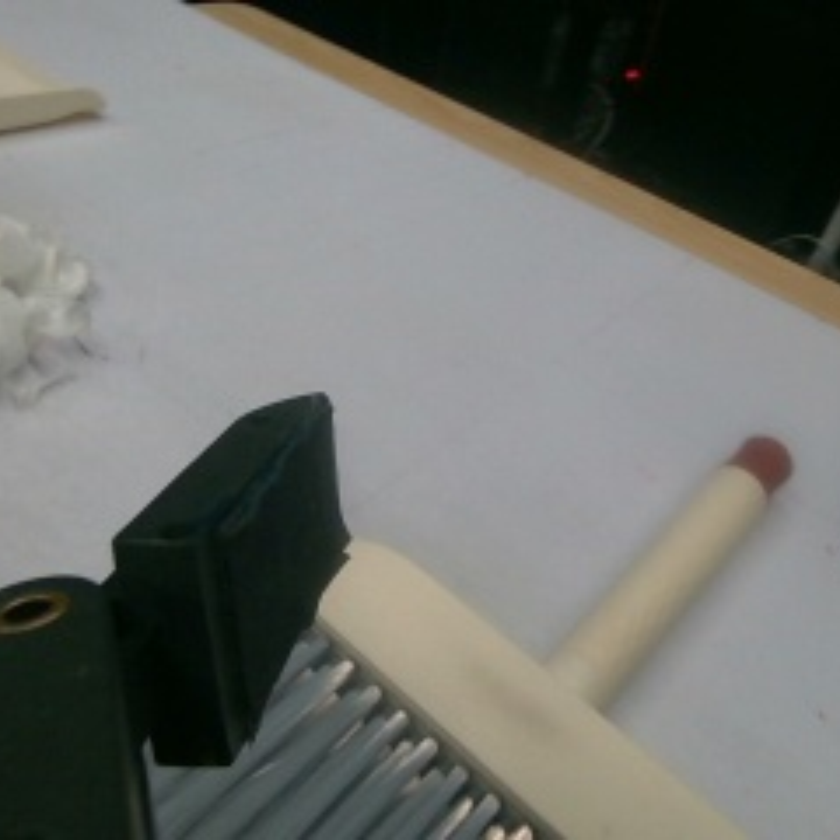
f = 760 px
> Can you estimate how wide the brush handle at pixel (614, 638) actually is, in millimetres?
20
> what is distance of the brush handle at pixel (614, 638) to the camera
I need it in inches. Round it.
9
